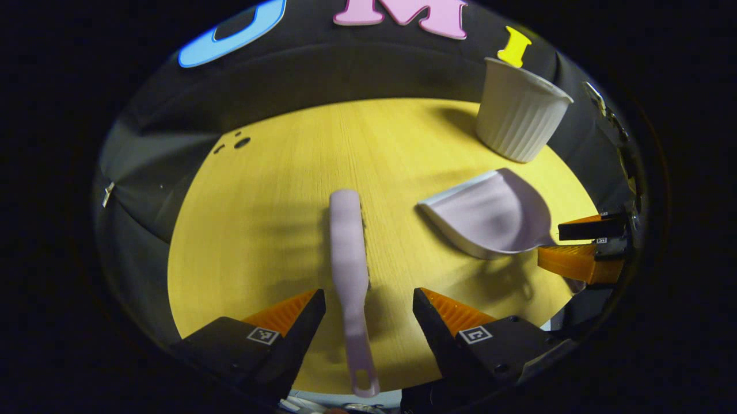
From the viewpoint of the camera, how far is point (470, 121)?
0.416 metres

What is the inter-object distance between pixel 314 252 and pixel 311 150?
0.245m

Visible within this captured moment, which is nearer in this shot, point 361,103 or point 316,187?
point 316,187

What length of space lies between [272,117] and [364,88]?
0.307 meters

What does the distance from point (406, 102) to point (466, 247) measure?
0.512m

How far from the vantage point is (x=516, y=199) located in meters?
0.253

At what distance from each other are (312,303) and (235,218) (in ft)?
0.872

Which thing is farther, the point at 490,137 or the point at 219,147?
the point at 219,147

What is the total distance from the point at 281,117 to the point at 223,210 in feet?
1.244

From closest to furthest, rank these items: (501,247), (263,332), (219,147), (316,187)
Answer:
(263,332), (501,247), (316,187), (219,147)

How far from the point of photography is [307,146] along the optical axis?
369mm

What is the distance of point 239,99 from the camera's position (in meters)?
0.345

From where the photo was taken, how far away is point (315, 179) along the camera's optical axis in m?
0.313

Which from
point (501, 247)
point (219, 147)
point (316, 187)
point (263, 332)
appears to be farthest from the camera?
point (219, 147)

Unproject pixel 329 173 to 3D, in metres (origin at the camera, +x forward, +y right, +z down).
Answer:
(0.318, -0.070, -0.075)

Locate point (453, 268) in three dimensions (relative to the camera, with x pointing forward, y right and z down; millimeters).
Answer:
(218, 115, 89)

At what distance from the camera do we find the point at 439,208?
0.865 ft

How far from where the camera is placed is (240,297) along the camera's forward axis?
0.658 ft

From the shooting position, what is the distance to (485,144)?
35.3 cm

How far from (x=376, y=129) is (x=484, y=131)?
0.829 ft

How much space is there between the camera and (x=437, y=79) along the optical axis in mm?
393

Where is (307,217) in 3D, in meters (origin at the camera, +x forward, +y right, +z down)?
(0.272, -0.093, 0.011)

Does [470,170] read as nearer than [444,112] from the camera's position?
Yes
